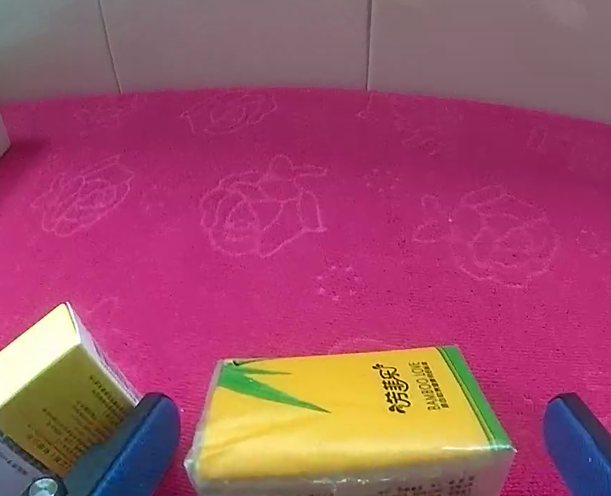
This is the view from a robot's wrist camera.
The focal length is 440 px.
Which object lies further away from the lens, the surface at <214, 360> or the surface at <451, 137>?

The farther one is the surface at <451, 137>.

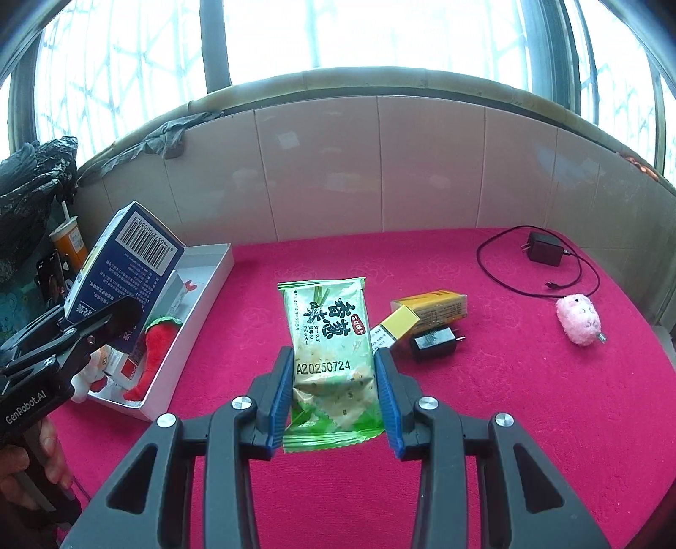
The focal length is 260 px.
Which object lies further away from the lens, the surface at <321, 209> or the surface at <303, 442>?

The farther one is the surface at <321, 209>.

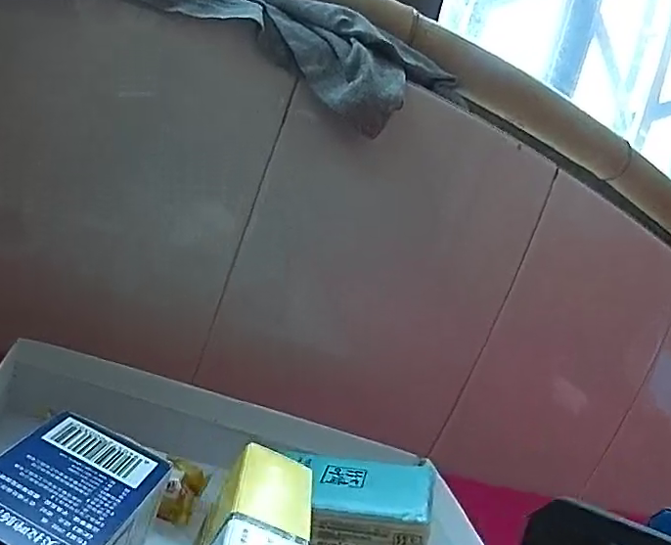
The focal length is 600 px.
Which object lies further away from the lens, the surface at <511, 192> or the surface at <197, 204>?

The farther one is the surface at <511, 192>.

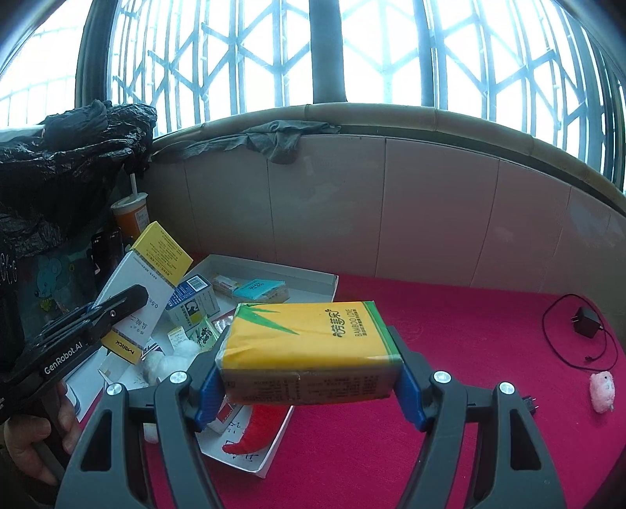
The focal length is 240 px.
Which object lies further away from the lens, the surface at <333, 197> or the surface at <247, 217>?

The farther one is the surface at <247, 217>.

